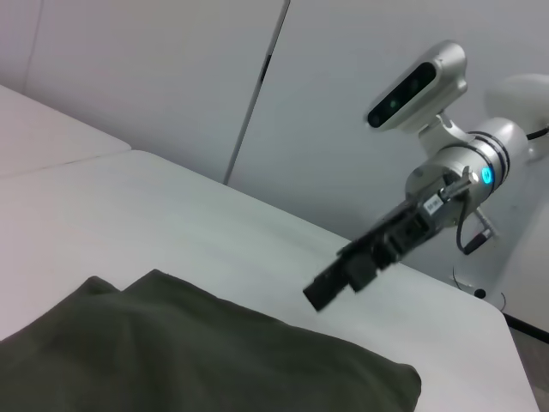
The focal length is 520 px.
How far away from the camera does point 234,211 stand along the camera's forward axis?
72.5 cm

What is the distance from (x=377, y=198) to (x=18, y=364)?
58.7 centimetres

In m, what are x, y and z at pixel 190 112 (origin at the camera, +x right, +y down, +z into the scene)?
(-0.128, -0.159, 0.850)

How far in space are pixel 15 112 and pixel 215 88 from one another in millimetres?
301

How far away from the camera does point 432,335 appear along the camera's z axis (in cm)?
57.7

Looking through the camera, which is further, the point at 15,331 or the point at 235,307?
the point at 235,307

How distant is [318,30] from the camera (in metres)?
0.767

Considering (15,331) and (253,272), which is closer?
(15,331)

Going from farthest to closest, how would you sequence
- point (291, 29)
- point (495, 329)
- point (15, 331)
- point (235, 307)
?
point (291, 29) > point (495, 329) > point (235, 307) > point (15, 331)

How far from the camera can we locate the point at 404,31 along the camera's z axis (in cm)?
73.8

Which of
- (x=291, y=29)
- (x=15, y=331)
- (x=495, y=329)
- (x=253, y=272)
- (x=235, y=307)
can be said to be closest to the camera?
(x=15, y=331)

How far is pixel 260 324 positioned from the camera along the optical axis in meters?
0.430

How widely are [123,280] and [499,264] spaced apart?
210.0 cm

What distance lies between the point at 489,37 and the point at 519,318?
1976 millimetres

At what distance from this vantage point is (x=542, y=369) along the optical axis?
226.8 centimetres

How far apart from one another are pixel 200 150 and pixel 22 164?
300 mm

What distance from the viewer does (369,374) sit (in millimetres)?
420

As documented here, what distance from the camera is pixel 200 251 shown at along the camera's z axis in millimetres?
570

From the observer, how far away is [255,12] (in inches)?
30.87

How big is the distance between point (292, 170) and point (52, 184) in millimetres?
366

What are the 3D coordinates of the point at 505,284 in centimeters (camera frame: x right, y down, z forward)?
(102.8, 32.5, 229.3)

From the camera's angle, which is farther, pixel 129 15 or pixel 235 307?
pixel 129 15

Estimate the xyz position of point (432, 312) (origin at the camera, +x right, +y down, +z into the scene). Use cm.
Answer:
(19.8, 12.4, 63.7)
